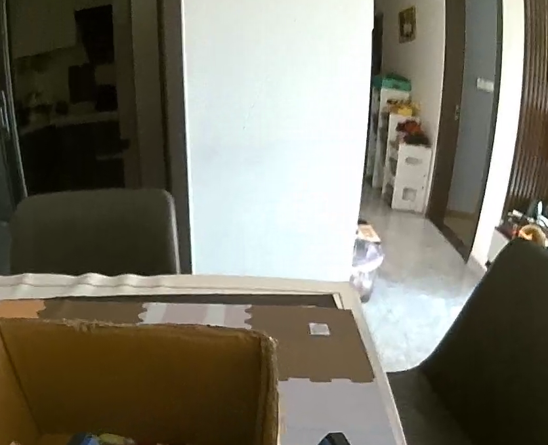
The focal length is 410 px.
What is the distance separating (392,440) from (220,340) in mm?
229

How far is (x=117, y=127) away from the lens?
313.7 centimetres

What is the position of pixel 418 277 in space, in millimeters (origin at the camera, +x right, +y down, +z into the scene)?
(895, 298, 2382)

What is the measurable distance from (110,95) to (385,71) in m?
2.948

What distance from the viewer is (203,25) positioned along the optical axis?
1.189 meters

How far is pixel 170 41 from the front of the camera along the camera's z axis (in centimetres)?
120.0

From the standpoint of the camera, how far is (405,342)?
174.2 cm

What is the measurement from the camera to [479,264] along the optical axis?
96.18 inches

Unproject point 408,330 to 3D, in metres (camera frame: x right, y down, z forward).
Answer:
(0.663, 0.485, 1.840)

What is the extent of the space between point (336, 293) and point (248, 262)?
0.866 metres

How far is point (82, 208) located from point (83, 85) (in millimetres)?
3021

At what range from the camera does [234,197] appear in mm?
1401

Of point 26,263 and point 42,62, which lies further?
point 42,62

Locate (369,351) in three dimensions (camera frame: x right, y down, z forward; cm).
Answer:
(12.9, 16.3, 50.6)

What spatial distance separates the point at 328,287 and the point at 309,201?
2.555ft

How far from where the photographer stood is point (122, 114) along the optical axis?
1.549 meters

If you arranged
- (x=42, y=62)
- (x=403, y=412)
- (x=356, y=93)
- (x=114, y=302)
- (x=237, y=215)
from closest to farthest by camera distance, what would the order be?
(x=114, y=302)
(x=403, y=412)
(x=356, y=93)
(x=237, y=215)
(x=42, y=62)

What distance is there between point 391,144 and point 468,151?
2.455ft

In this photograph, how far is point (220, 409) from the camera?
0.305 m

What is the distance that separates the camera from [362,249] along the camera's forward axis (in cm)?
203.5

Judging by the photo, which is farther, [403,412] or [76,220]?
[76,220]

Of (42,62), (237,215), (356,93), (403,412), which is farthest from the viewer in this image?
(42,62)

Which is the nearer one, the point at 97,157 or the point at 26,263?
the point at 26,263
